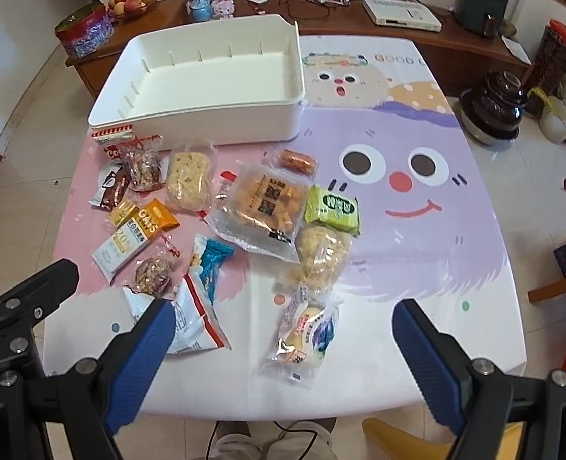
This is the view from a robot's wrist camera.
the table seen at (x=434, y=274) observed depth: 34 cm.
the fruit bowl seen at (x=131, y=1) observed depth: 90 cm.
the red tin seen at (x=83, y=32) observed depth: 81 cm.
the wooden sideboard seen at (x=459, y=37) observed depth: 104 cm.
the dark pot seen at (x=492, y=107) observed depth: 106 cm.
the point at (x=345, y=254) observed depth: 33 cm.
